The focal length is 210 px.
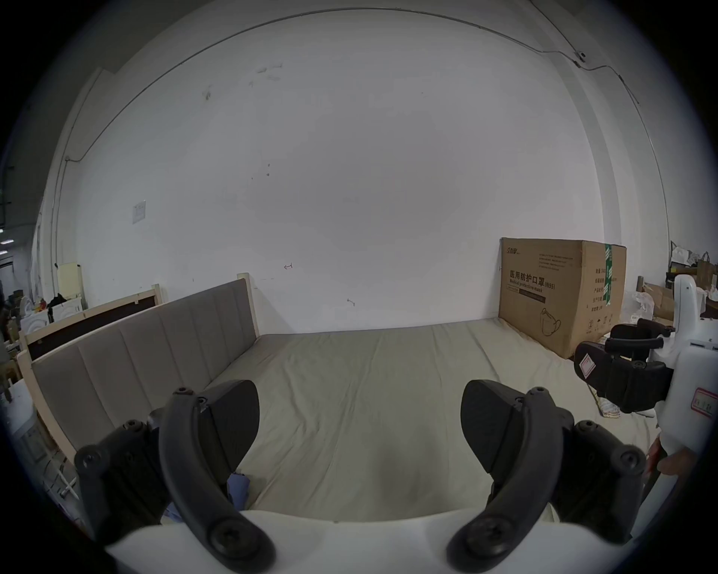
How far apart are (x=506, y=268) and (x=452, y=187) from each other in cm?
57.0

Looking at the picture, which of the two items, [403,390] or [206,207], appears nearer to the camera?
[403,390]

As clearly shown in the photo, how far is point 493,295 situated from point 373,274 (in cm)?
75.9

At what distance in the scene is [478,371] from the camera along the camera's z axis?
2.179 feet

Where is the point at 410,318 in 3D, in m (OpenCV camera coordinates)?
(0.289, 0.173, 1.175)

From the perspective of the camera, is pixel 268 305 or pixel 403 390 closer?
pixel 403 390

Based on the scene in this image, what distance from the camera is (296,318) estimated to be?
1181 millimetres

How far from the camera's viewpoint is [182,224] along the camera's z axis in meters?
1.077

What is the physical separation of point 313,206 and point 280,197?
20.4cm

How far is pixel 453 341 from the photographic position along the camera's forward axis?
0.930 m

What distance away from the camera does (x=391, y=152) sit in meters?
0.994

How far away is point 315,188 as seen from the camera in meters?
1.044

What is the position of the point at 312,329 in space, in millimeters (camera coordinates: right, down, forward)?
(-271, 241, 1192)

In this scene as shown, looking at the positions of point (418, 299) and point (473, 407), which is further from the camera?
point (418, 299)

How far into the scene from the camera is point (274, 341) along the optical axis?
108.4 centimetres

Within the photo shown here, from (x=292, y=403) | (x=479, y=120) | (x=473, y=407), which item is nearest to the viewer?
(x=473, y=407)

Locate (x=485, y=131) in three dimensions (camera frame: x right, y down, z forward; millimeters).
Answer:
(781, -971, 925)

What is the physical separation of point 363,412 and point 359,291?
2.271 feet

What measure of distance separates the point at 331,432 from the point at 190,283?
1336 mm

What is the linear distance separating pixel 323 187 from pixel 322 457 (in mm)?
1145

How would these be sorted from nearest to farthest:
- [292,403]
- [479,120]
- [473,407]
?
[473,407]
[292,403]
[479,120]

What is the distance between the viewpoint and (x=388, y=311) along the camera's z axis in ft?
3.832

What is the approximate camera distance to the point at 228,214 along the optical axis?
1070 millimetres
